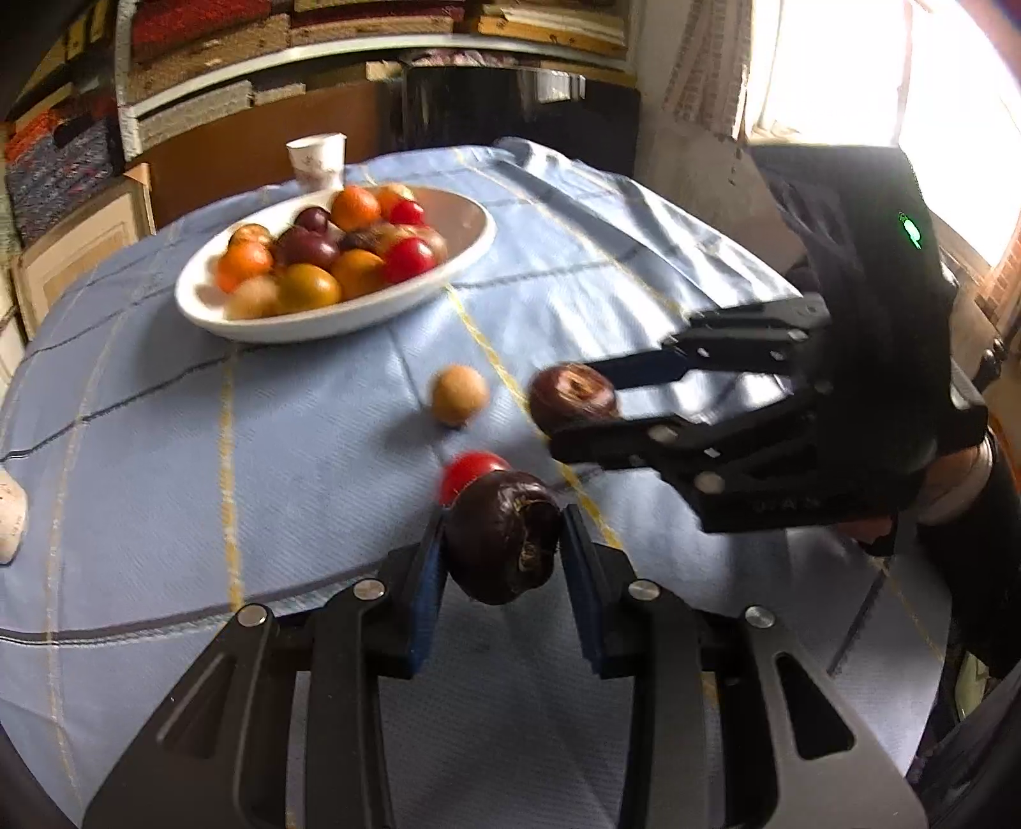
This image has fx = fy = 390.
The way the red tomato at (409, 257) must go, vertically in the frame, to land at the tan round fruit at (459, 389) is down.
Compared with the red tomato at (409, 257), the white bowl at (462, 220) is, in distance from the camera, farther.
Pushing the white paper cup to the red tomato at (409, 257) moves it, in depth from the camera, closer
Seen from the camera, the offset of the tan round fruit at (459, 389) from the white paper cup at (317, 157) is 0.204 m right, 0.302 m down and 0.178 m back.
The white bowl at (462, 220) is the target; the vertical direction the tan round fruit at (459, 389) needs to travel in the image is up.
